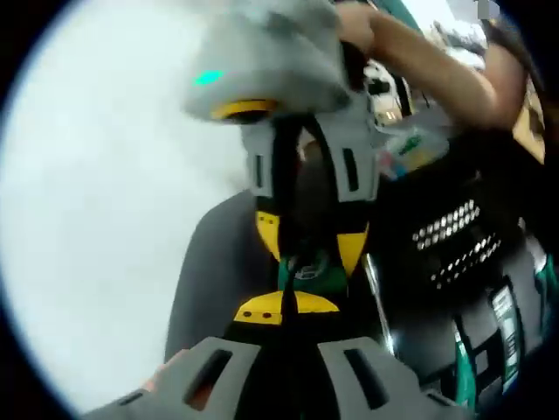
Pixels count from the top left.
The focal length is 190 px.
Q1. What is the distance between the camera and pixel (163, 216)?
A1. roughly 34.1 cm

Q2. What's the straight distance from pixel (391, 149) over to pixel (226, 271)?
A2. roughly 28.7 cm

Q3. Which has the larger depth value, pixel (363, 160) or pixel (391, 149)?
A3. pixel (391, 149)

